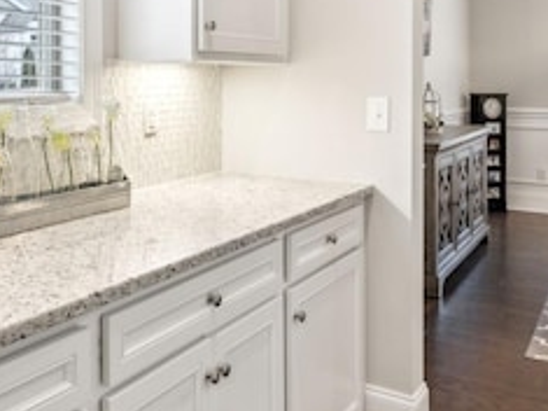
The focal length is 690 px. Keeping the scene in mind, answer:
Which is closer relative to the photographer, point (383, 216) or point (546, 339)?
point (383, 216)

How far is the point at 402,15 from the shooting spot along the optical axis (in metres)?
2.43

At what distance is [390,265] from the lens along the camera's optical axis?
103 inches

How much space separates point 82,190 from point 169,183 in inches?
24.3

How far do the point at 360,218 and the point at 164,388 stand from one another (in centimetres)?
118

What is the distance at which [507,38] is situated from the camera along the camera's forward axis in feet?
22.6

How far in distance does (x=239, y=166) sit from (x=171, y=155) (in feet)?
1.18

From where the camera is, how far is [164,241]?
1.70 metres

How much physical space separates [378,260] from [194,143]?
0.81m

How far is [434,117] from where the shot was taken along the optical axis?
16.7ft

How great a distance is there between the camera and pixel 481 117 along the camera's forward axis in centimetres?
687

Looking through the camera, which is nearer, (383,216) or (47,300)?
(47,300)

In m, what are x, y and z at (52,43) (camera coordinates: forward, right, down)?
(2.00, -0.68, -0.50)

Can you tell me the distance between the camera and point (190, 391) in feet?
5.39

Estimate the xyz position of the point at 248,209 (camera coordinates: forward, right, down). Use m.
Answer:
(2.10, -0.08, 0.00)

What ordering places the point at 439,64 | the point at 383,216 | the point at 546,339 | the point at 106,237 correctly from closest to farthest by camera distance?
the point at 106,237 → the point at 383,216 → the point at 546,339 → the point at 439,64

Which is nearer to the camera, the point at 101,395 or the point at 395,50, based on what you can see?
the point at 101,395

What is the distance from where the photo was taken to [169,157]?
2.54 m

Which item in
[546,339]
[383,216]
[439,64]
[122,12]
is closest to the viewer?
[122,12]

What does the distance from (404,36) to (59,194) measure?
4.34 feet

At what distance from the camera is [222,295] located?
175 centimetres

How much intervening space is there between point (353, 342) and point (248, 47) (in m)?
1.08

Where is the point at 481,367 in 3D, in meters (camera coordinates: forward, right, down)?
(3.41, 0.92, 0.70)
